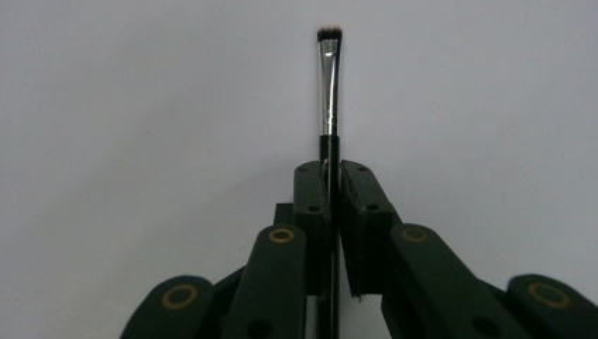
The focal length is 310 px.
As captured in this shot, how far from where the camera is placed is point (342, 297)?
89 mm

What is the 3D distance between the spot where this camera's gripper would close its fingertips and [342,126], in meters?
0.026

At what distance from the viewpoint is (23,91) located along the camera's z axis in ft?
0.396

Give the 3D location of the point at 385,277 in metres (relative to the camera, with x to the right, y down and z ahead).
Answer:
(0.021, 0.026, 0.074)

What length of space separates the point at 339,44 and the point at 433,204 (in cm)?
7.3

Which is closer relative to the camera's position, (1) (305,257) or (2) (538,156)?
(1) (305,257)

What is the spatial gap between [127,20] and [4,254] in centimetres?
10.0

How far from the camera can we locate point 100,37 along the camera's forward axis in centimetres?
12.6

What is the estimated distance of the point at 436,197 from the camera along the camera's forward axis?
11.3cm

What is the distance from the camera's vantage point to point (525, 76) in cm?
12.3

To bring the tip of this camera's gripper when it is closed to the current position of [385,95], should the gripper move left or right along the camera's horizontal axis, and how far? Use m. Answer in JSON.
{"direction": "right", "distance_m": 0.025}

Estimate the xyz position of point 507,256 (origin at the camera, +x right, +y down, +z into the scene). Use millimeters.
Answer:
(74, 31, 109)

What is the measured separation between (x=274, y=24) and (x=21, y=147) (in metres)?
0.109

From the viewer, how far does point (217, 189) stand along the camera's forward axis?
113 mm

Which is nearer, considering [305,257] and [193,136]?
[305,257]

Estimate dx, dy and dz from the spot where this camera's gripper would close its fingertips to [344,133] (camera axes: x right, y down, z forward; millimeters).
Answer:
(8, -21, 4)

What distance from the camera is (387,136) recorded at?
0.386 feet

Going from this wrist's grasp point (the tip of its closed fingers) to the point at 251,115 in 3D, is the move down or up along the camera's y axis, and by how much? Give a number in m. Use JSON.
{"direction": "up", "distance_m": 0.029}

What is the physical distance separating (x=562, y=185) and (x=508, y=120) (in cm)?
3.1

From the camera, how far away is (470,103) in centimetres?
12.1

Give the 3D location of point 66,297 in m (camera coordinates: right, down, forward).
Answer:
(-0.080, 0.044, 0.105)

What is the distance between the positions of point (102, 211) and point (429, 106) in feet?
0.426

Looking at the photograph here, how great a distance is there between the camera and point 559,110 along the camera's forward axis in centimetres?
12.0

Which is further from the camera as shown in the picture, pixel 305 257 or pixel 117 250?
pixel 117 250

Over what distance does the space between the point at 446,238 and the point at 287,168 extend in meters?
0.063
